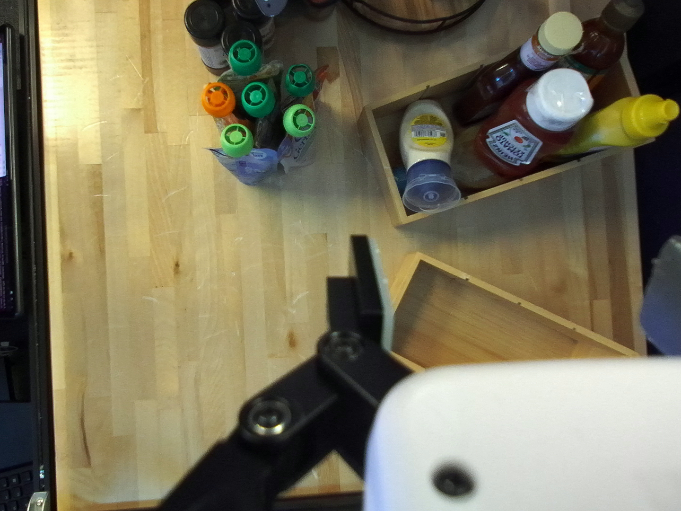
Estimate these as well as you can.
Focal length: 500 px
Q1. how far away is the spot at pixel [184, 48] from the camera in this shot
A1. 625 millimetres

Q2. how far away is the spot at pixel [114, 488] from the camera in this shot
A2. 614 millimetres

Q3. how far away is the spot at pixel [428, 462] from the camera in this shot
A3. 68 millimetres

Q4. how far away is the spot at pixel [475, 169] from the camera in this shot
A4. 603 millimetres

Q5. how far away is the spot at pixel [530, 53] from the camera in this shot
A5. 472 millimetres

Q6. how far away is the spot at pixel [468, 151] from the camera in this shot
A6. 601 millimetres

